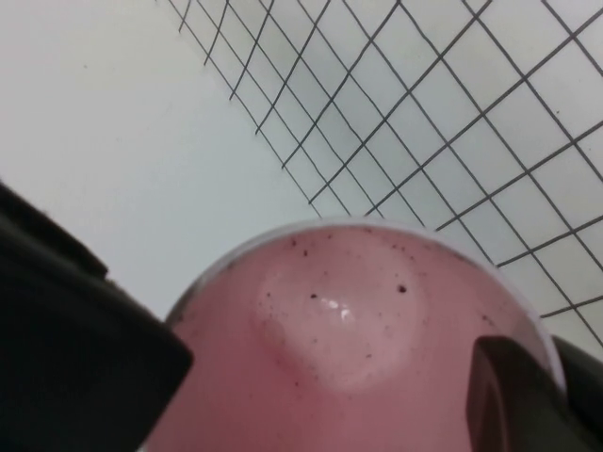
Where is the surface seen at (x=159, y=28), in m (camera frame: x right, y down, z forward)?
(-0.137, -0.209, 0.571)

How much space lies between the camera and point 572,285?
1.437ft

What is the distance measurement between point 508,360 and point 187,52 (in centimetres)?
54.0

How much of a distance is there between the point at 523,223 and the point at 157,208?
31.9 cm

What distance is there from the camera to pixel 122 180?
53.2 centimetres

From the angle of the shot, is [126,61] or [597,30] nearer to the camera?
[597,30]

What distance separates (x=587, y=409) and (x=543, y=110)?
352 mm

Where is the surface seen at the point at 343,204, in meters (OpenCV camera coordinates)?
(0.047, -0.036, 0.595)

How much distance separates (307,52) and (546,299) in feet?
1.046

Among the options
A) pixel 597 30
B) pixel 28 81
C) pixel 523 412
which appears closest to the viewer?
pixel 523 412

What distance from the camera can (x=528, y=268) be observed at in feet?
1.523

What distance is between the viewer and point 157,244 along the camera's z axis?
0.529m

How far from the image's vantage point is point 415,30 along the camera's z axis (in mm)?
455

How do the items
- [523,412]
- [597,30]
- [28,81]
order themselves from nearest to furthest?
1. [523,412]
2. [597,30]
3. [28,81]

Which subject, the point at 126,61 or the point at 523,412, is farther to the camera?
the point at 126,61

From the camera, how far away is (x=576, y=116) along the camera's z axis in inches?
14.92

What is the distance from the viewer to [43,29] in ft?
1.756

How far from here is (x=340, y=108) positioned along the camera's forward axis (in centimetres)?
56.6

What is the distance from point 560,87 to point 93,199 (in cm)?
39.0

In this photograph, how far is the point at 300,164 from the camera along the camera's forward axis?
0.592m

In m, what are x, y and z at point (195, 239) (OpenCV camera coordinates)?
(-0.097, 0.001, 0.540)

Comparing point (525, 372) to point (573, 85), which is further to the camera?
point (573, 85)

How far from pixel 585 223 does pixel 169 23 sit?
1.394ft
